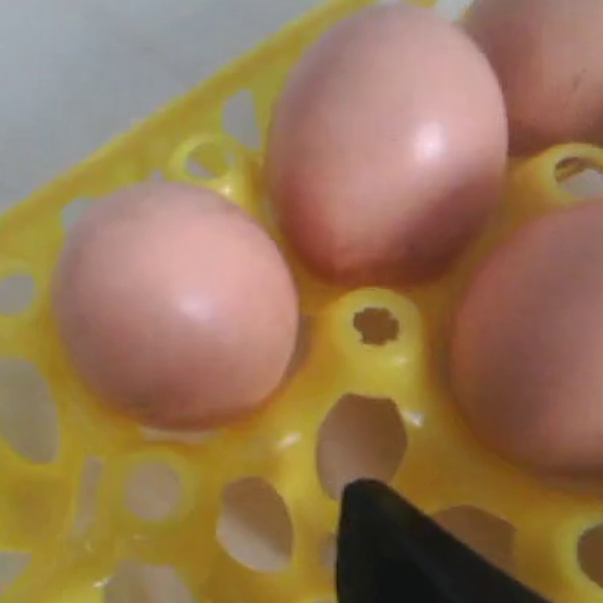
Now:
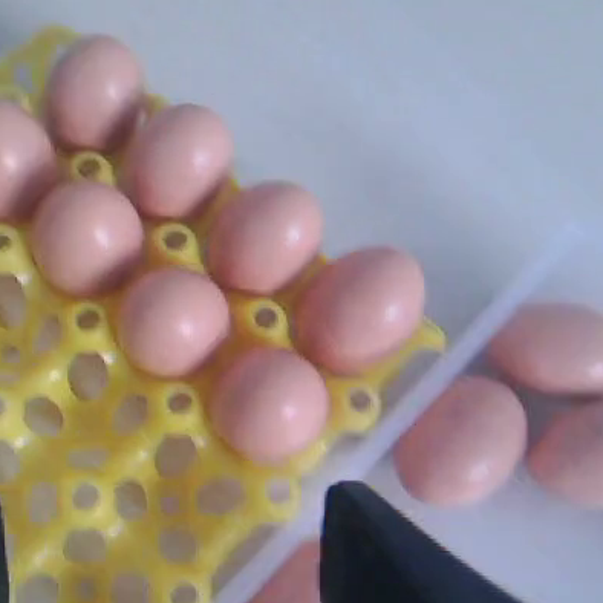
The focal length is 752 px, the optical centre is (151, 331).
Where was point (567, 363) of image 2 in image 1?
out of view
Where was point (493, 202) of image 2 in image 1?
out of view
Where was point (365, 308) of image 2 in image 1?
out of view
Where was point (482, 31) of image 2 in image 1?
out of view
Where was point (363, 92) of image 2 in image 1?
out of view
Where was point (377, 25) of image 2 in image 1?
out of view
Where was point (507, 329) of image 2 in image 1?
out of view
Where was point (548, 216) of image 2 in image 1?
out of view
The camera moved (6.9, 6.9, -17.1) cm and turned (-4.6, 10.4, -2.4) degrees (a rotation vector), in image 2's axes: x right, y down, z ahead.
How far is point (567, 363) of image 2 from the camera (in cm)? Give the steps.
Match in image 1: out of view, so can't triangulate
Estimated depth ≈ 29.6 cm
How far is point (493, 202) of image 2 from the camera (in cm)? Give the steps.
Match in image 1: out of view, so can't triangulate
Estimated depth ≈ 36.7 cm
